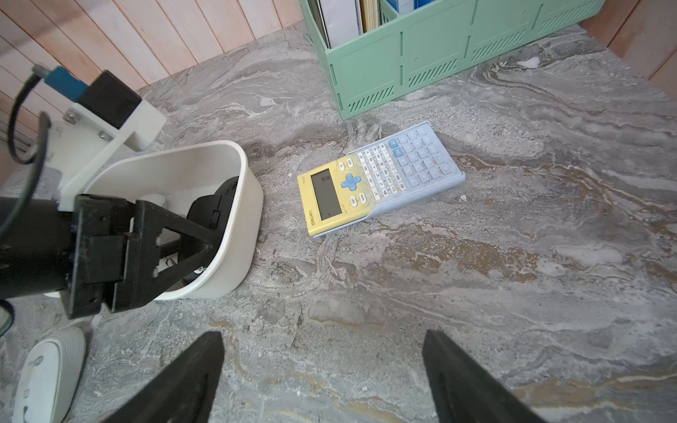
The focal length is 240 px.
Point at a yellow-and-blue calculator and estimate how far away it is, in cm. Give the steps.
Location: (400, 169)
Edges: (302, 205), (447, 151)
Size in the image = sqrt((447 - 302)**2 + (205 - 151)**2) = 155 px
True size ~ 16.3 cm
Distance = focal length * true size / size in the image = 240 * 16.3 / 155 = 25.2 cm
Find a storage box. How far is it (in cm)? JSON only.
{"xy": [426, 44], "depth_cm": 27.4}
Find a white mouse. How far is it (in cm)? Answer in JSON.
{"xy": [53, 366], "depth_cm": 25.1}
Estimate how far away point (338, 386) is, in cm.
19.6
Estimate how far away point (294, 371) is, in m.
0.210
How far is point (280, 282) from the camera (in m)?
0.251
